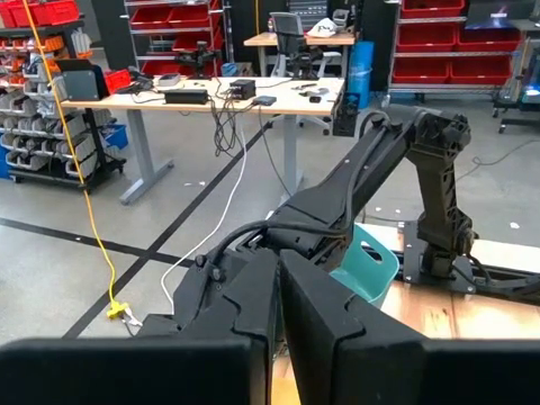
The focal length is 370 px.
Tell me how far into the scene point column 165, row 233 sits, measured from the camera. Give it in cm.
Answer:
241.5 cm from the camera.
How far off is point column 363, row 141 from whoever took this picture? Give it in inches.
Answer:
Depth: 16.5 in.
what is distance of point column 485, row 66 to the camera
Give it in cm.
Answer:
Around 419.5 cm.
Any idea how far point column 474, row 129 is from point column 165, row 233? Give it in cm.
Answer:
That's roughly 320.1 cm.
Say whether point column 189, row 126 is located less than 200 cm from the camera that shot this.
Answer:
no
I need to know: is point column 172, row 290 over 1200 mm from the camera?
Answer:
yes
